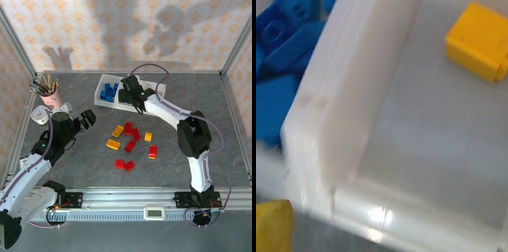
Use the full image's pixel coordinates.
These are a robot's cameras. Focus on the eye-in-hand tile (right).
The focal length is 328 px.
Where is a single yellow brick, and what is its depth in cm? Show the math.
Location: (485, 41)
Opposite edges: (467, 69), (501, 14)
Apparent size = sqrt((501 - 467)^2 + (69 - 14)^2) = 65 px
Real size: about 4.2 cm
Depth = focal length * real size / apparent size = 328 * 4.2 / 65 = 21.2 cm
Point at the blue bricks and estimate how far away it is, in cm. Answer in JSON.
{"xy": [277, 46], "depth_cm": 20.9}
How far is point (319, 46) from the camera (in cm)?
17.1
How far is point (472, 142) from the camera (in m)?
0.219
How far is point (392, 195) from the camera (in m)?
0.216
